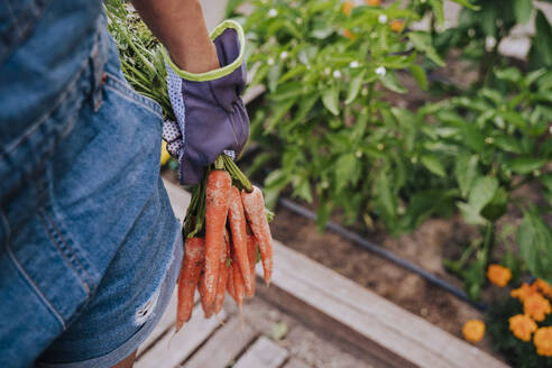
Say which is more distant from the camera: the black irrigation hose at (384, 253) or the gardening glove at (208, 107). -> black irrigation hose
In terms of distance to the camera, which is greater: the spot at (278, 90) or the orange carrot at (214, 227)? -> spot at (278, 90)
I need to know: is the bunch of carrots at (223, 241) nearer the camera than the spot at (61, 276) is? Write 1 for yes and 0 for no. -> 0
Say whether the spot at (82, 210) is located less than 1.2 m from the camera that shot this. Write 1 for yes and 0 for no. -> 1
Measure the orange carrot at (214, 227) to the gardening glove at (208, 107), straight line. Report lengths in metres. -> 0.173
